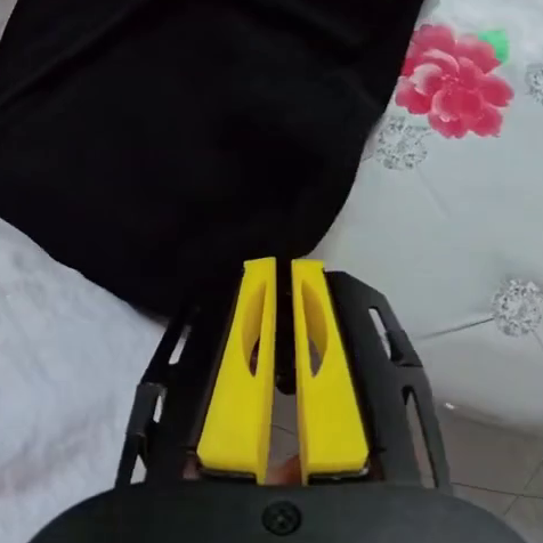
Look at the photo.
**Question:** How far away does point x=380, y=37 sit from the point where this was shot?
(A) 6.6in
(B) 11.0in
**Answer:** (A) 6.6in

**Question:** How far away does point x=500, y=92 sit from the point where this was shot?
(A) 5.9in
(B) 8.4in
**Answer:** (A) 5.9in

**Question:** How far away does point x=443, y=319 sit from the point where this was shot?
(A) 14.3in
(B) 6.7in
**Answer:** (B) 6.7in

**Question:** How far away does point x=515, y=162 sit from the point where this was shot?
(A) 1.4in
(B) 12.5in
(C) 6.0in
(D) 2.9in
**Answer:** (C) 6.0in

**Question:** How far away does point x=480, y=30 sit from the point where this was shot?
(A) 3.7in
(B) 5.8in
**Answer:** (B) 5.8in

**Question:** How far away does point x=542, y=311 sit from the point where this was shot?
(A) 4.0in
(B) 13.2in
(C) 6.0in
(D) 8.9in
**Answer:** (C) 6.0in

